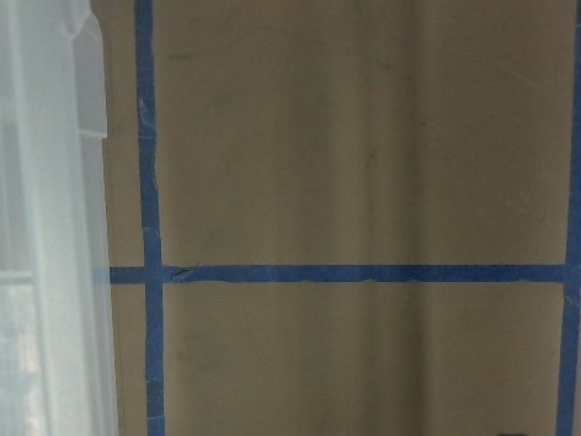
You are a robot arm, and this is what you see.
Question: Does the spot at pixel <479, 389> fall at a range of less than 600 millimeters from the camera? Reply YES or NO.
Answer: YES

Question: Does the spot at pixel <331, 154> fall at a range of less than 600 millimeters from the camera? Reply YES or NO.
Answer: YES

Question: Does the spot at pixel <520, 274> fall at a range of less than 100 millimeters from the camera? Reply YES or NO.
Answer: NO

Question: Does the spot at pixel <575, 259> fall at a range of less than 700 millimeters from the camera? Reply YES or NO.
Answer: YES

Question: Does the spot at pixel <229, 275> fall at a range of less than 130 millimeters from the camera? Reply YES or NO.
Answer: NO

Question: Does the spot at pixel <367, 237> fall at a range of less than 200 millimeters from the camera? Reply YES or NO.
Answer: NO

